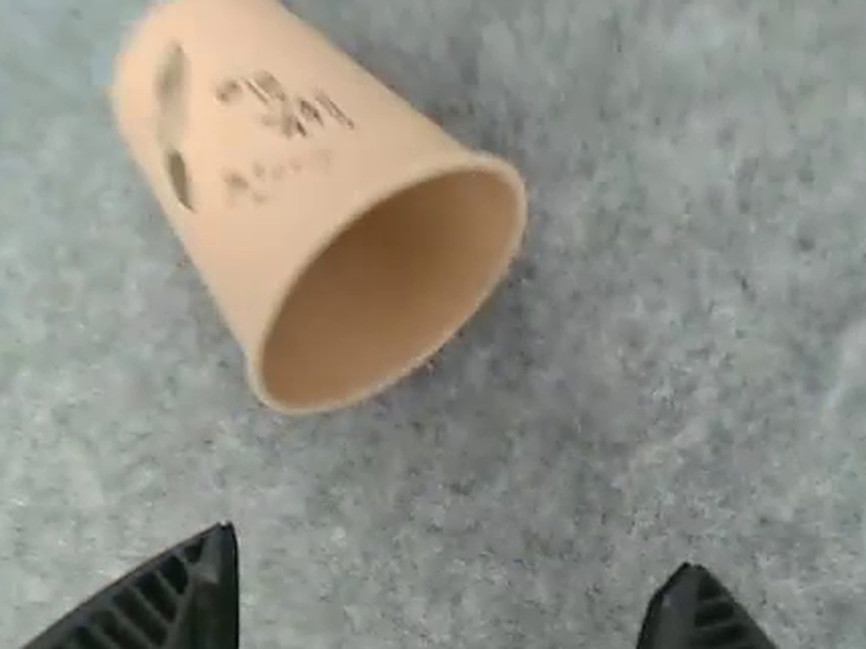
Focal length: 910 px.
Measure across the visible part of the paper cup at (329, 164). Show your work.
Physical size ≈ 6.3 cm
Opposite edges: (180, 242), (423, 116)
Size in the image = √((423 − 180)² + (242 − 116)²) = 274 px
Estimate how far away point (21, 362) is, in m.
0.29
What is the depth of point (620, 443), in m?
0.22
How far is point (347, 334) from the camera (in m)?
0.24
